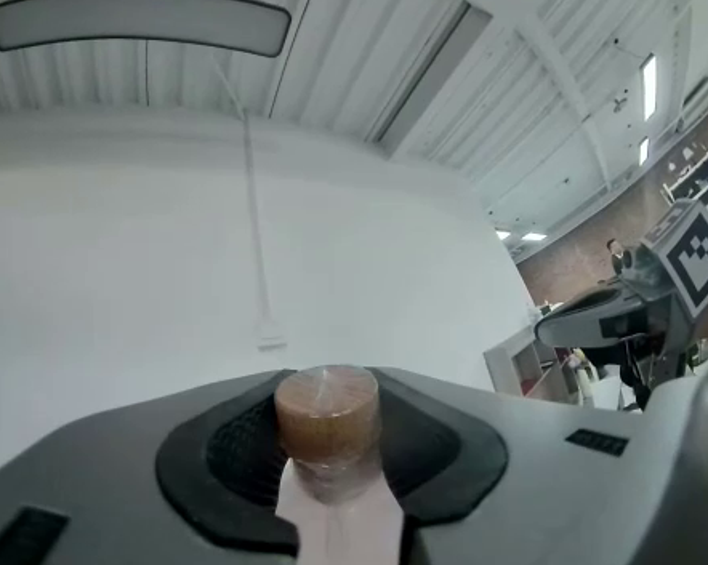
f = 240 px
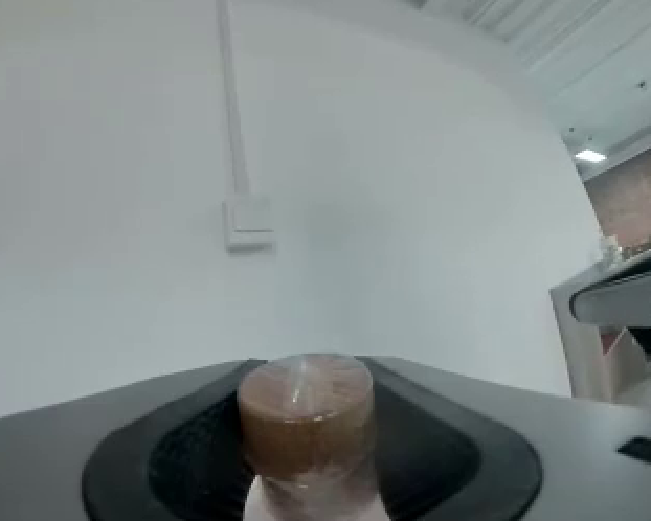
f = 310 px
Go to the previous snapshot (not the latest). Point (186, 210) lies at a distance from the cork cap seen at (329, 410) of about ninety-six centimetres.
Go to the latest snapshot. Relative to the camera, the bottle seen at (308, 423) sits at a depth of nine centimetres.
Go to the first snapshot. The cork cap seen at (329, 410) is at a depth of nine centimetres.
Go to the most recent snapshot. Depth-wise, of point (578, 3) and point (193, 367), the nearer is point (193, 367).
